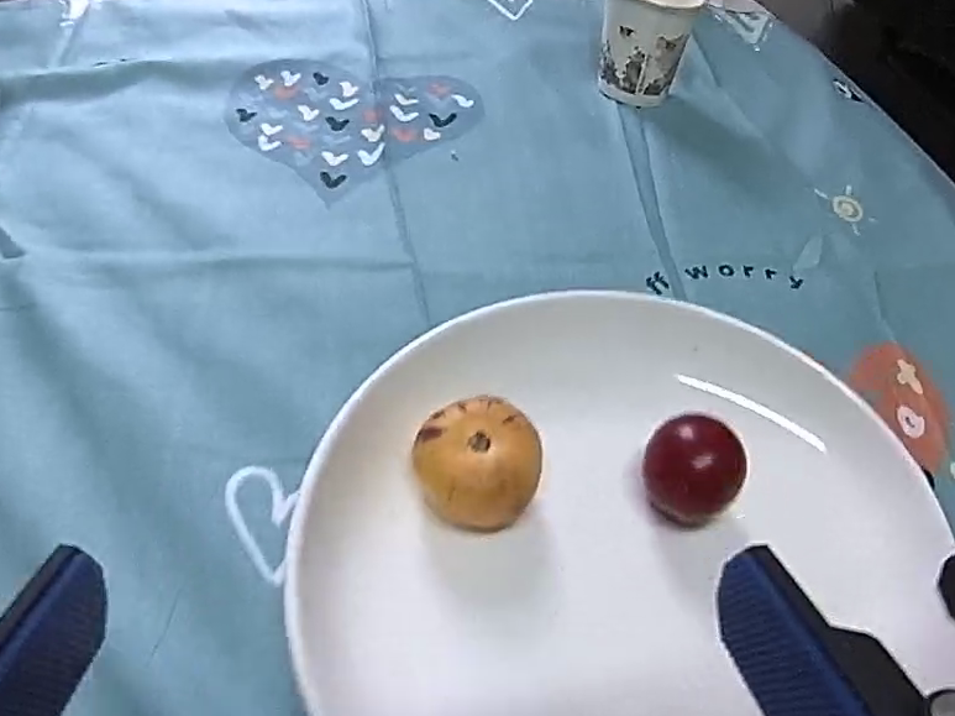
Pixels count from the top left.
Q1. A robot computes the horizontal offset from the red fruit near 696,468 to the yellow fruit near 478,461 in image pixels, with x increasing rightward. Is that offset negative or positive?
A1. negative

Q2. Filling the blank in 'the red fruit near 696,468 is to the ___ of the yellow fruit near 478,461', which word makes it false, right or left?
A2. left

